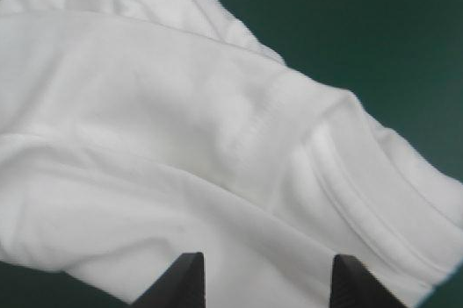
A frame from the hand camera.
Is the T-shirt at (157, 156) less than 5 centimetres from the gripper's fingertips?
no
